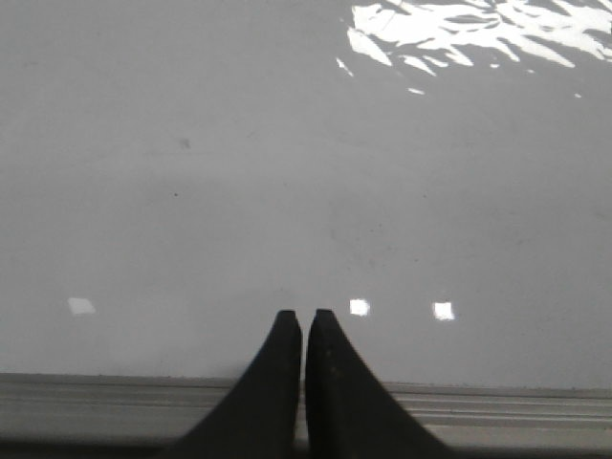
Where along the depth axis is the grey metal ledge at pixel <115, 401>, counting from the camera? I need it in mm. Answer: 143
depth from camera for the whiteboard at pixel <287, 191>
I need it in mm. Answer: 157
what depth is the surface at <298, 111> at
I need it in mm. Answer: 163
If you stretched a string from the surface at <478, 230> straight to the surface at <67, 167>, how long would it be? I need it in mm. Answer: 138
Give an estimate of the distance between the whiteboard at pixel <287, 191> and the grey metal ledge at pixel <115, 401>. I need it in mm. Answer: 83
